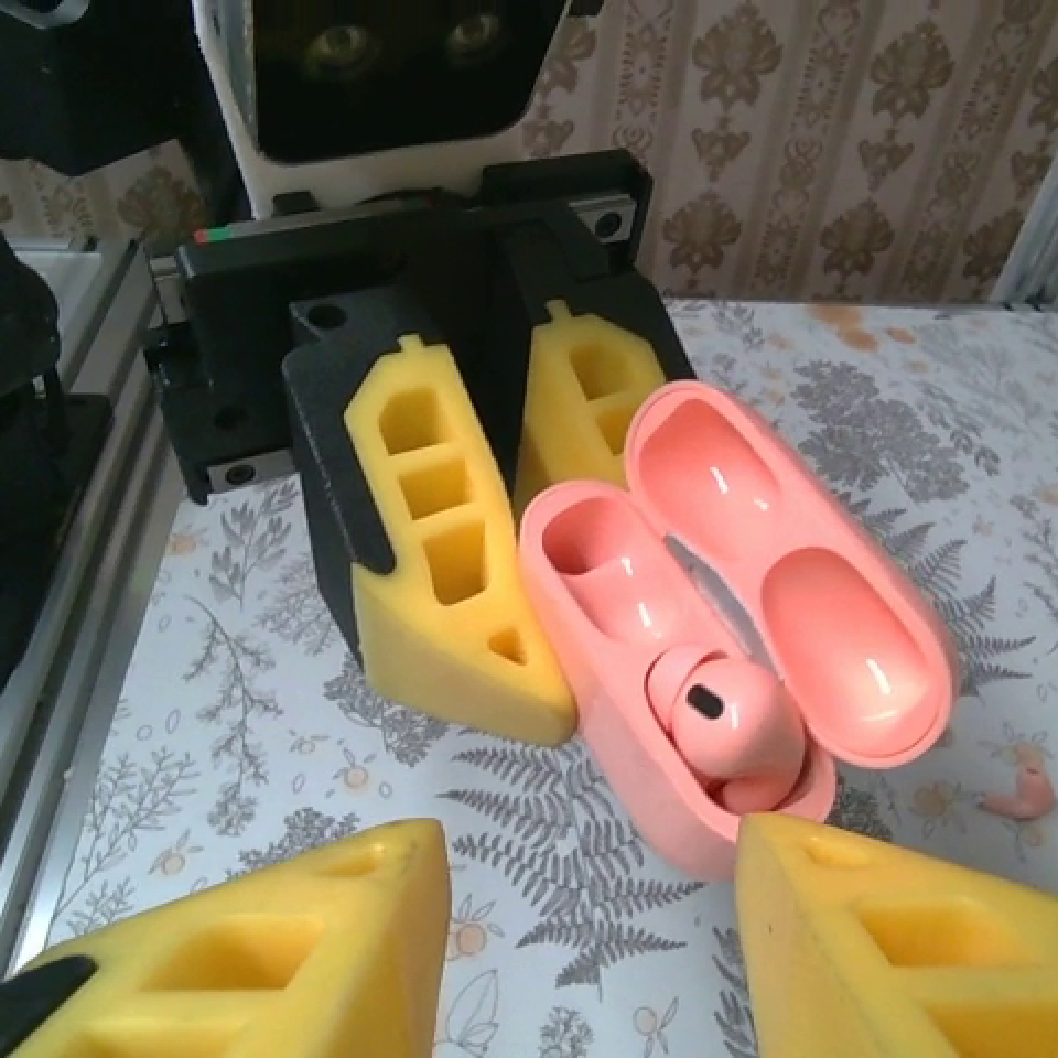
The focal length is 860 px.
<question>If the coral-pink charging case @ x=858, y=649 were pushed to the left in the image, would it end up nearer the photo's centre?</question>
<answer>Yes</answer>
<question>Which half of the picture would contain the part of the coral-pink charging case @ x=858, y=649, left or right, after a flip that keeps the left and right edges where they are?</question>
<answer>Right</answer>
